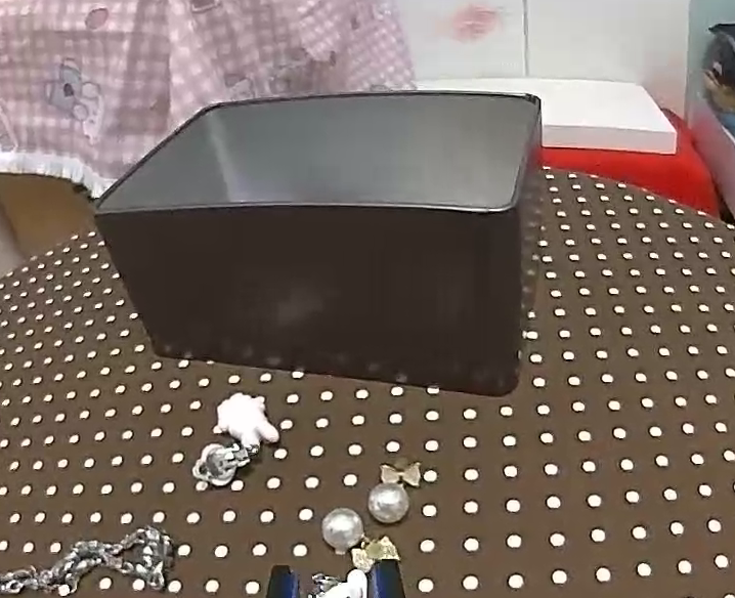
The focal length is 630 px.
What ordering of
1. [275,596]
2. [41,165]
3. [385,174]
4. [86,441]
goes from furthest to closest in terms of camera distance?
[41,165] > [385,174] > [86,441] > [275,596]

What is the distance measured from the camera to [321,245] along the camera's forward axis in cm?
18.4

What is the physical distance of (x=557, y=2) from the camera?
1.271m

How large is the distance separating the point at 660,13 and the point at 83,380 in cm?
144.1

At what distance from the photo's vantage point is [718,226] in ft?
0.877

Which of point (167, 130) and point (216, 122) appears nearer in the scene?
point (216, 122)

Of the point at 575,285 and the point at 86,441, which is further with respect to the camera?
the point at 575,285

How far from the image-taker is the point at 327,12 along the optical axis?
99.3 centimetres

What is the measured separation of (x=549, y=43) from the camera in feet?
4.379

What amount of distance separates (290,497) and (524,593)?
7.5 centimetres

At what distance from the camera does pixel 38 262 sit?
0.330 metres

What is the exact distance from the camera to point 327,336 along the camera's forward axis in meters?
0.208

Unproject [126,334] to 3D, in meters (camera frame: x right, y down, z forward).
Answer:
(-0.104, 0.013, 0.261)

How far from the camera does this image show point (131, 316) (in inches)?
10.63

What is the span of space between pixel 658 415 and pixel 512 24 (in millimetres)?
1340

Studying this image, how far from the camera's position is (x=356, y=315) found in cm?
19.8

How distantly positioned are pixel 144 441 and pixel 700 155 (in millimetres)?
1384

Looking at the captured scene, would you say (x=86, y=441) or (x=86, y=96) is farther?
(x=86, y=96)

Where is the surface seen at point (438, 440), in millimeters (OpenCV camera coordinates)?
(22, 43, 190)

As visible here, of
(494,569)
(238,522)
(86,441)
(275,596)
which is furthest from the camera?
(86,441)

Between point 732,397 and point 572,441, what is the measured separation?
6.3 centimetres

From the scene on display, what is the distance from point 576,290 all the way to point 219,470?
15.0 centimetres

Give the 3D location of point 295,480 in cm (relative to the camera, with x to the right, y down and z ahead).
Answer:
(-2.2, 5.5, 18.5)
